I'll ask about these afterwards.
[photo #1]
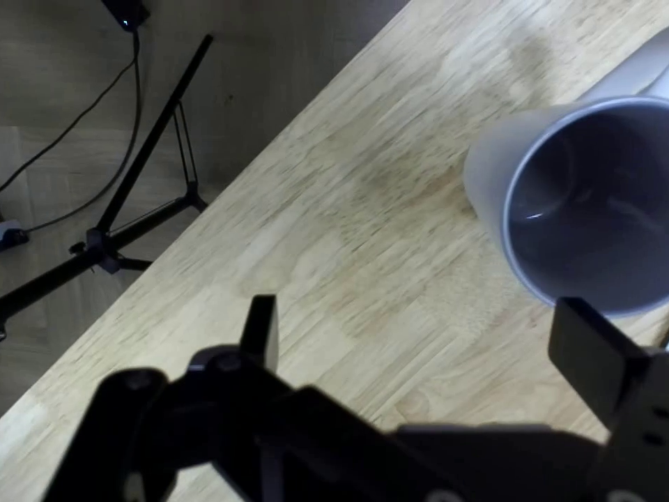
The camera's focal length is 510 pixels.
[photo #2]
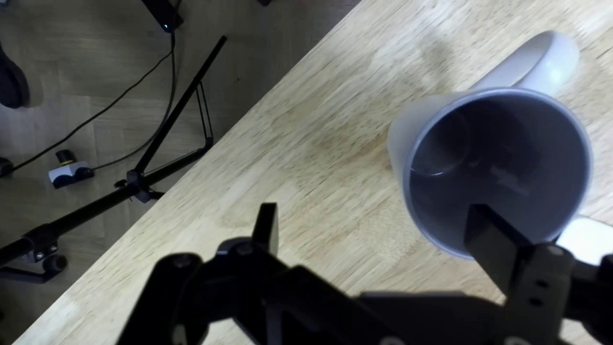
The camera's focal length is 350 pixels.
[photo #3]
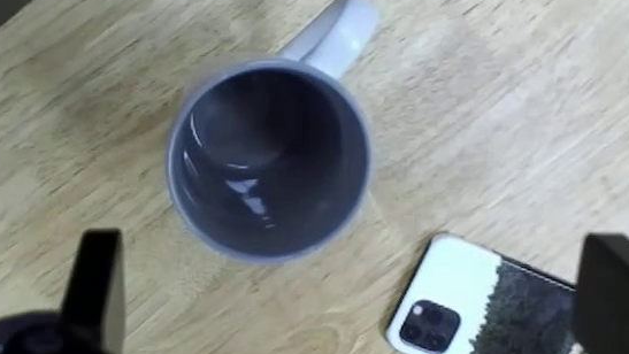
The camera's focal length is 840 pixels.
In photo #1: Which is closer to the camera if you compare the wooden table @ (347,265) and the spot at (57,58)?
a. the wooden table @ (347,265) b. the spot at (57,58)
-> a
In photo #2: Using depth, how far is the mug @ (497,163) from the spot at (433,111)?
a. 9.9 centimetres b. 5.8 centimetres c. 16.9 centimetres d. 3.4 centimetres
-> a
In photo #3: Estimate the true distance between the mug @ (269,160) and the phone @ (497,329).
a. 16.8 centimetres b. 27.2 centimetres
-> a
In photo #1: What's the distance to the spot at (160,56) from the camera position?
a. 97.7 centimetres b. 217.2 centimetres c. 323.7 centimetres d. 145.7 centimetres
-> a
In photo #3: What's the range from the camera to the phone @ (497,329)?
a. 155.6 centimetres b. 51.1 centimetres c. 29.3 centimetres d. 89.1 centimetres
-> b
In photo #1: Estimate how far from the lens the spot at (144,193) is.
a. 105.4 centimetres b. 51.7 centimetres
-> a
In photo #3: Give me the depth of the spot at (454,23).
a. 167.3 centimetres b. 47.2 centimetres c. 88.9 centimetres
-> b
